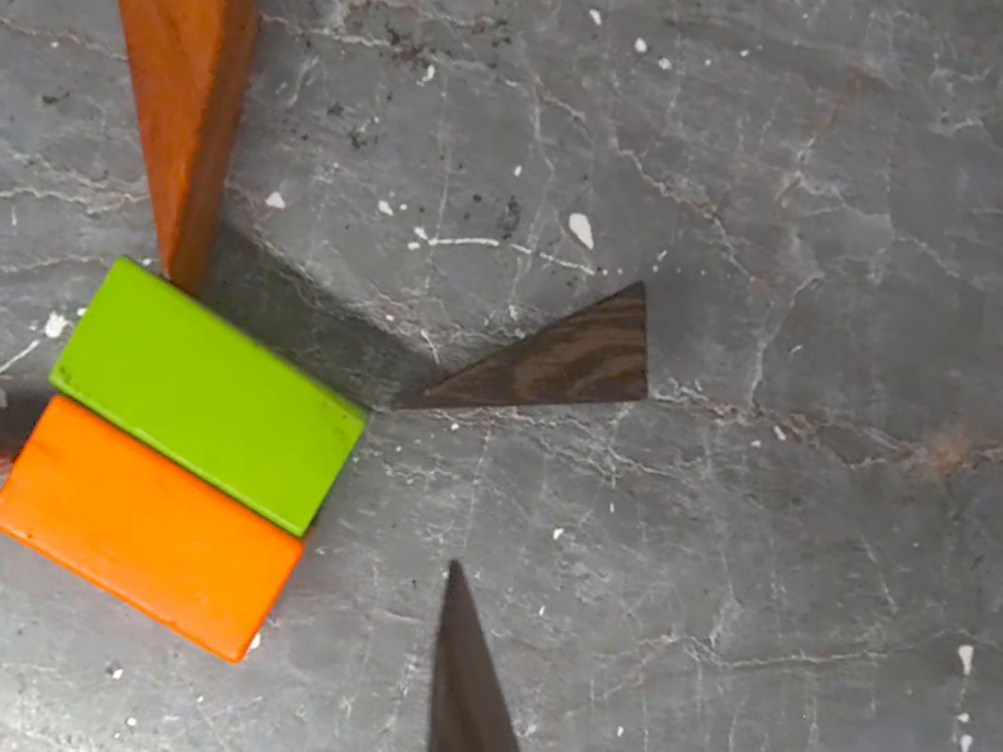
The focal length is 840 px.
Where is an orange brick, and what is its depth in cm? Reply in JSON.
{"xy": [143, 523], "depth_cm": 17.8}
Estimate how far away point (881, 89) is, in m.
0.227
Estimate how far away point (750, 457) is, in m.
0.229
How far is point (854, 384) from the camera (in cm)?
23.2
